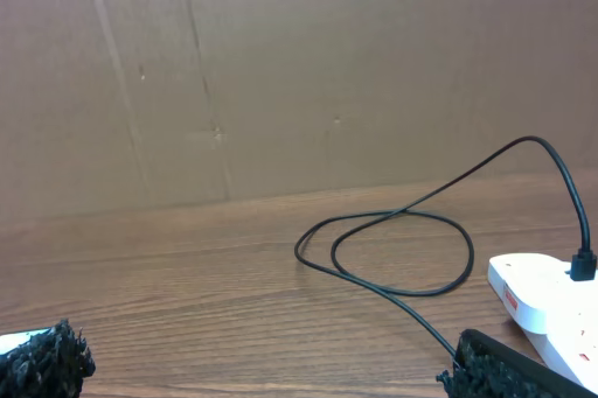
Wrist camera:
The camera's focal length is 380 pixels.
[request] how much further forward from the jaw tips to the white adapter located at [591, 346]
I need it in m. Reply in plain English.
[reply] It's 0.124 m.
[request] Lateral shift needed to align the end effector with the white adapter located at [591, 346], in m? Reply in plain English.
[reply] Roughly 0.217 m right.
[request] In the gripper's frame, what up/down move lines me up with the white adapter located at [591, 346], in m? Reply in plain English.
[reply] You'd move 0.120 m down.
